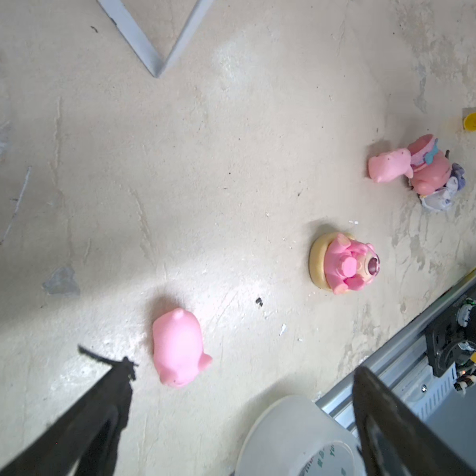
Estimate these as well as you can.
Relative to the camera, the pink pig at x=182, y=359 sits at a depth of 0.160 metres.
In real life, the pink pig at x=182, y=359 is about 0.043 metres long.
